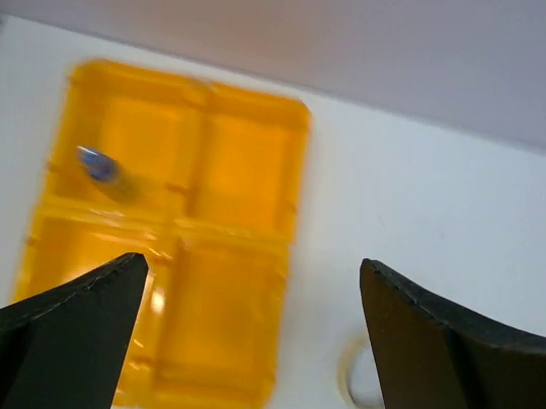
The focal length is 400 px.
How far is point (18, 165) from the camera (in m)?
0.43
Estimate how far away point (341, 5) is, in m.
0.35
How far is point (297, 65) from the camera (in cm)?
45.6
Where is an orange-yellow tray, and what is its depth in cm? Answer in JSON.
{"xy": [209, 153], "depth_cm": 46.6}
